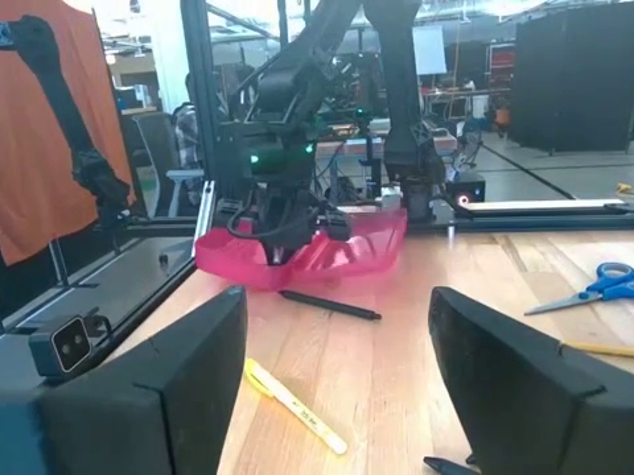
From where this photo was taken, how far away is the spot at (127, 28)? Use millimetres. ~3811 millimetres
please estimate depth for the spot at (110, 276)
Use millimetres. ~2845 millimetres
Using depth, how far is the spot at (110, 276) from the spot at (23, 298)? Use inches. ~22.1 inches
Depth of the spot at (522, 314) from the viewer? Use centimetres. ~47.8 centimetres
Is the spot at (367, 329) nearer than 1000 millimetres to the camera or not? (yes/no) yes
